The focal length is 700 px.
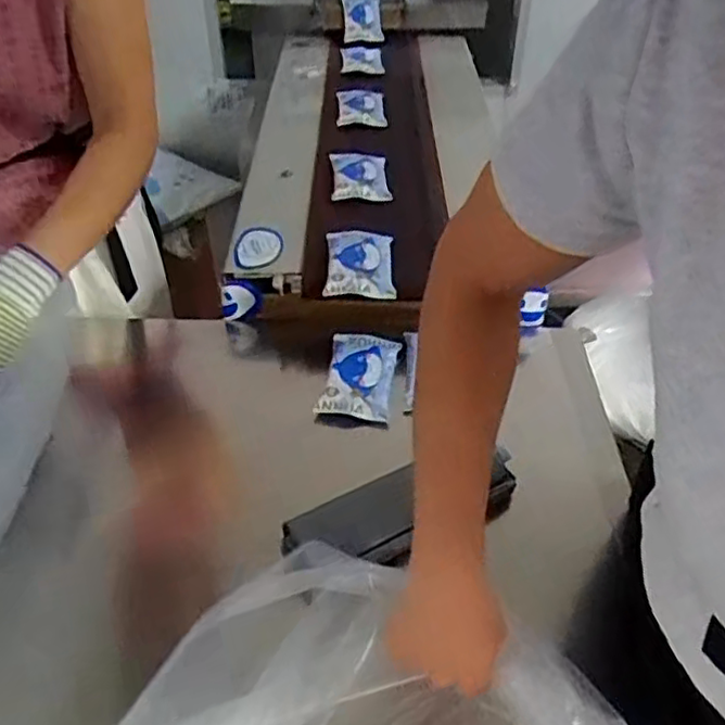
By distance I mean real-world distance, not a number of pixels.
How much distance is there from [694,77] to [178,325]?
0.808 meters

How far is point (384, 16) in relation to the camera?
163.5 centimetres

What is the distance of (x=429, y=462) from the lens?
484mm

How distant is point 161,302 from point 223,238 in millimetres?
472

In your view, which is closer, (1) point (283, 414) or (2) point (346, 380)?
(2) point (346, 380)

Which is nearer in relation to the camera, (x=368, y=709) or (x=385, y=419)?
(x=368, y=709)

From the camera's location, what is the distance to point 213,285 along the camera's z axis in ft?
5.064

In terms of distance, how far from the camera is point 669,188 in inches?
9.93

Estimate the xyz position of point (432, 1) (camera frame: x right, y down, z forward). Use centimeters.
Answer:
(17.8, -92.0, 177.3)

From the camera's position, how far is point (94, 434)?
2.798 ft

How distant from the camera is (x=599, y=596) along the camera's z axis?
701 millimetres

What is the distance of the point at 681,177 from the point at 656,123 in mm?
22

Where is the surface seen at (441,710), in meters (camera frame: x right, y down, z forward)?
(0.063, 0.278, 0.563)

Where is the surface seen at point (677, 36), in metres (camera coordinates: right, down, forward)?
(0.105, -0.109, 0.232)

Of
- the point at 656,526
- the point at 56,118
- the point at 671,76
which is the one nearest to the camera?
the point at 671,76

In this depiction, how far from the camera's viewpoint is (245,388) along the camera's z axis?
3.334 feet

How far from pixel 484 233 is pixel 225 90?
154.8cm

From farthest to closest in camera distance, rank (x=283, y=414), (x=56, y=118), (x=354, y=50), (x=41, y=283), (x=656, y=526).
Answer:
(x=354, y=50)
(x=283, y=414)
(x=56, y=118)
(x=41, y=283)
(x=656, y=526)

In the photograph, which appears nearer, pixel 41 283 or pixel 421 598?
pixel 421 598

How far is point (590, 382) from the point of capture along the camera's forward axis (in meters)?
0.949

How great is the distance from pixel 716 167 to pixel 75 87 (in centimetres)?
72.1

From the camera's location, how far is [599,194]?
12.09 inches

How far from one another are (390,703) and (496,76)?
1524 millimetres
